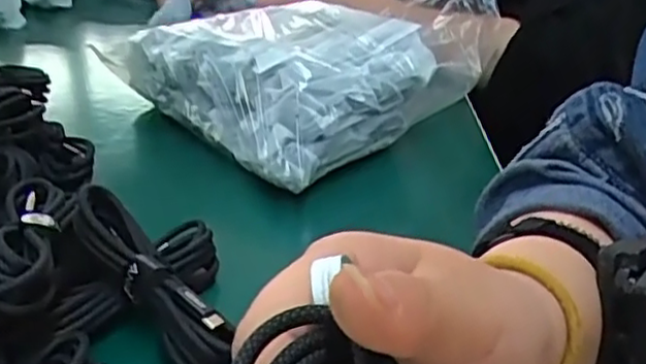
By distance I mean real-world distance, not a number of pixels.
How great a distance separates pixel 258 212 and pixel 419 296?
0.347 meters

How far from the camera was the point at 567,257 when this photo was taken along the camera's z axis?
10.57 inches

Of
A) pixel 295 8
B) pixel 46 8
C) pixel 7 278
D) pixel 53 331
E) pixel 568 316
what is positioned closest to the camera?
pixel 568 316

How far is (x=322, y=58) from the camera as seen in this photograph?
490 mm

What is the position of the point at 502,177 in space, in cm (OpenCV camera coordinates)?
(9.0, -0.2, 36.1)

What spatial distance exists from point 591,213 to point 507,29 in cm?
35.9

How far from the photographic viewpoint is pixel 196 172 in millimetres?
513

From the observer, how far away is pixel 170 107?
0.537 metres

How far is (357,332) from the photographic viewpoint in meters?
0.142

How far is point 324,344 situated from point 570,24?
1.700 ft

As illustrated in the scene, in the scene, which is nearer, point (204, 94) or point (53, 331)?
point (53, 331)

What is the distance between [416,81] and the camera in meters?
0.505

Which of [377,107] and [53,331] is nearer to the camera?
[53,331]

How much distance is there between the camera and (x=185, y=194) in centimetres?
50.9

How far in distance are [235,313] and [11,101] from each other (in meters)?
0.212

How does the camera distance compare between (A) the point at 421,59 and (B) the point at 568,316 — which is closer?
(B) the point at 568,316

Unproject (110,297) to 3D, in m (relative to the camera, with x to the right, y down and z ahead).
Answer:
(-0.098, 0.053, 0.334)

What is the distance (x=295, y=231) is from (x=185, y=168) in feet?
0.311

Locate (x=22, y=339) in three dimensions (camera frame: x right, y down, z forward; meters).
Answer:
(-0.125, 0.066, 0.301)

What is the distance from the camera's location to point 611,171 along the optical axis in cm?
31.8

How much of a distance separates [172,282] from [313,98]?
176 mm

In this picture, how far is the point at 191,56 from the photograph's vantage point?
1.667ft

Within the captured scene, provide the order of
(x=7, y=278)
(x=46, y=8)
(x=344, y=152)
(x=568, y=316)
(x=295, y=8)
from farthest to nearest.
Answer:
1. (x=46, y=8)
2. (x=295, y=8)
3. (x=344, y=152)
4. (x=7, y=278)
5. (x=568, y=316)
